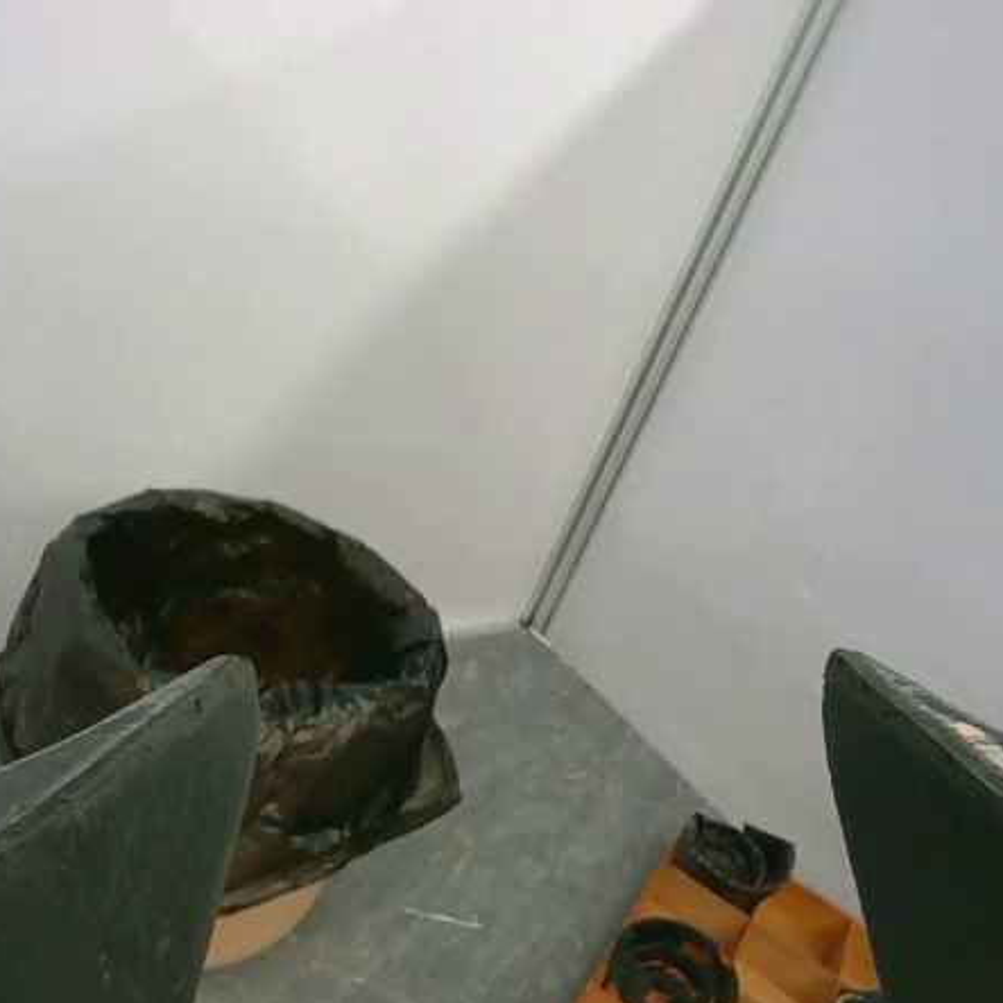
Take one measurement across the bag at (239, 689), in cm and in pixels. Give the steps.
Real size ≈ 29.5 cm
Edge pixels: (44, 550), (425, 823)
Size in pixels = √((425 − 44)² + (823 − 550)²) = 469 px
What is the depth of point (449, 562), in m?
1.08
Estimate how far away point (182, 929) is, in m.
0.12
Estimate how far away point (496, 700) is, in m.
1.05
